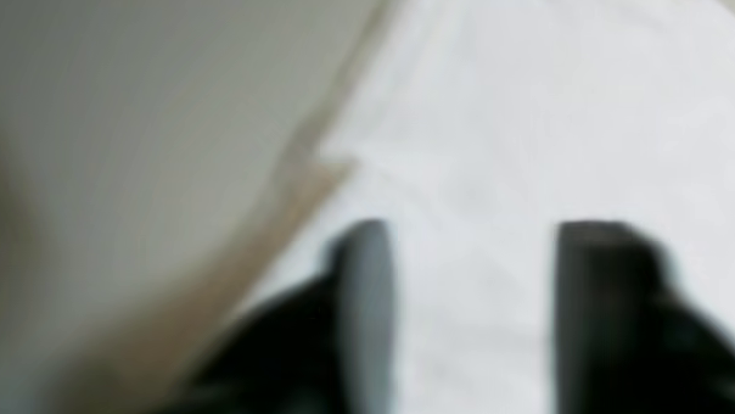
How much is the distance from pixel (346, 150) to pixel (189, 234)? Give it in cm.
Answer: 6.3
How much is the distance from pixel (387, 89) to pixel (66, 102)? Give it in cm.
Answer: 10.9
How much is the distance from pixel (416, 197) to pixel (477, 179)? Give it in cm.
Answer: 2.6
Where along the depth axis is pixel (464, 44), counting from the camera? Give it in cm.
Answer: 27.7
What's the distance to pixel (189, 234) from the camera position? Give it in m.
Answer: 0.240
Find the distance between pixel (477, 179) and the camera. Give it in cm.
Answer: 25.5
